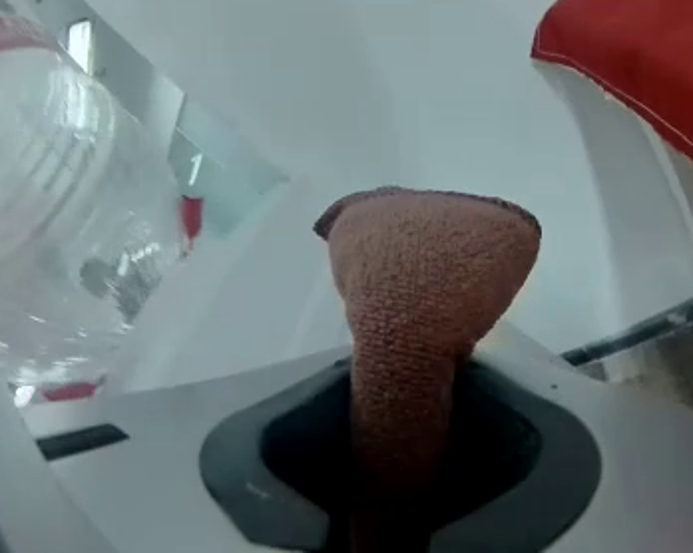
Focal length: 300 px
**What distance is the surface at (341, 130) from the camera at? Reply in plain English.**
The surface at (341, 130) sits 39.1 cm from the camera.

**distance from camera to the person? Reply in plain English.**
I'd need a view that shows the person, and this one doesn't.

**what depth is the brown cloth at
Reply in plain English.**
The camera's distance to the brown cloth comes out to 8.0 cm.

**I'd like to know the distance between the surface at (552, 24) and the surface at (468, 54). Reply in plain English.**
The direct distance between the surface at (552, 24) and the surface at (468, 54) works out to 9.9 cm.

